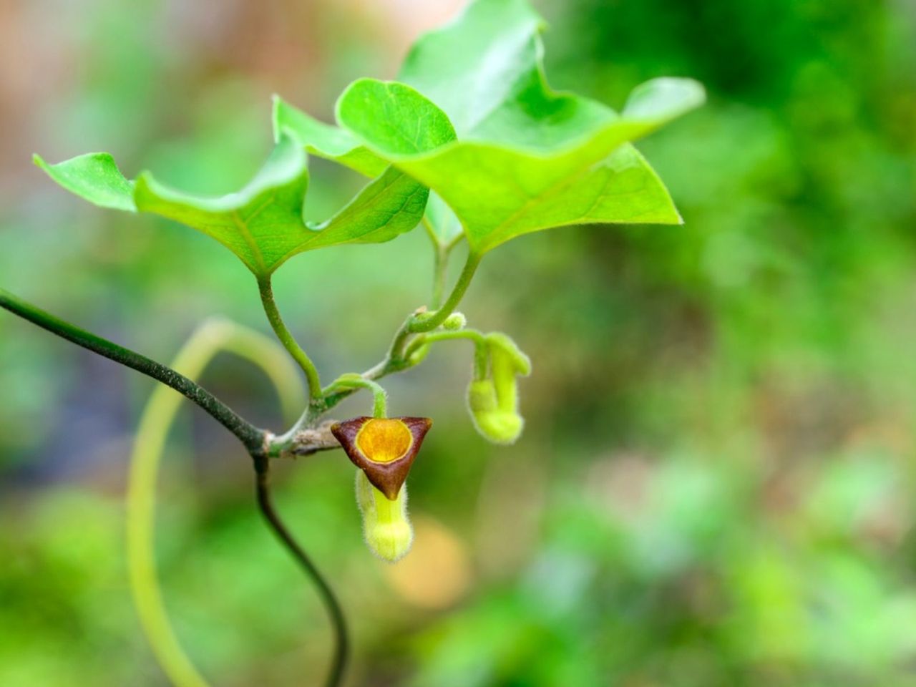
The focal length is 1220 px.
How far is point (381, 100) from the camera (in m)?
0.22
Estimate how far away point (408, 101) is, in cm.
22.2
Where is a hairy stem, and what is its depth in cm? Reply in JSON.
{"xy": [288, 338], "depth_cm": 23.4}
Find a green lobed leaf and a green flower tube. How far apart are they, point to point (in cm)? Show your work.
Green lobed leaf: at (255, 206), depth ~ 21.3 cm
Green flower tube: at (499, 392), depth ~ 27.5 cm
Gap in the image plane ~ 5.7 cm
Depth gap = 27.5 - 21.3 = 6.2 cm
Distance = sqrt(gap in the image plane**2 + depth gap**2) = sqrt(5.7**2 + 6.2**2) = 8.4 cm
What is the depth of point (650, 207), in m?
0.23
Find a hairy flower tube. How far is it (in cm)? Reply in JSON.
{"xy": [383, 477], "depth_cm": 23.0}
